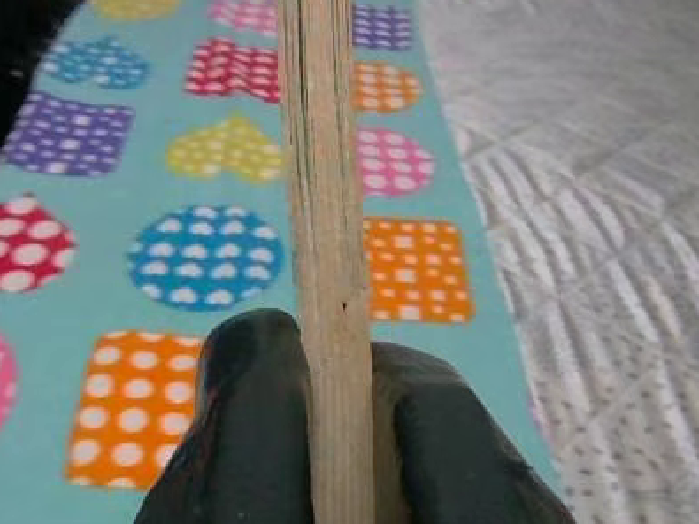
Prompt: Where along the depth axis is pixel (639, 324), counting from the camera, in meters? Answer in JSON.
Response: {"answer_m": 0.601}

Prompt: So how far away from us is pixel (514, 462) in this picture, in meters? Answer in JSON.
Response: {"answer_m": 0.068}

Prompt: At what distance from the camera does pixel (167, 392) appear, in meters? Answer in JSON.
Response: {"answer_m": 0.482}

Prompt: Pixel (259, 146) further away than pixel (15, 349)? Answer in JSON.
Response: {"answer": true}

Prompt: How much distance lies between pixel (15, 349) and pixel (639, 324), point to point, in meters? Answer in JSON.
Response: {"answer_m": 0.484}

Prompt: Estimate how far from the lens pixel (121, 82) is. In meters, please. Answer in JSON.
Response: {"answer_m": 0.795}

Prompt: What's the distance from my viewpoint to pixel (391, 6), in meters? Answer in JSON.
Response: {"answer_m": 1.055}

